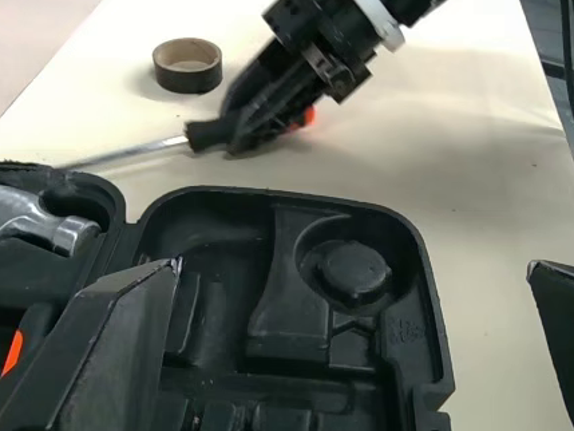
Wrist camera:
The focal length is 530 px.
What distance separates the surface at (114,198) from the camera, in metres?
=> approximately 0.263m
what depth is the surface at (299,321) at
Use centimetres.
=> approximately 22.7cm
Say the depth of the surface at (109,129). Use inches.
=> approximately 13.9in
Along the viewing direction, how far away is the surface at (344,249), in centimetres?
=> approximately 26.2cm
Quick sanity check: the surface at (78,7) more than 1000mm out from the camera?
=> no
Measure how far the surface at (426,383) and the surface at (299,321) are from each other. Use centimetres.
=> approximately 5.9cm
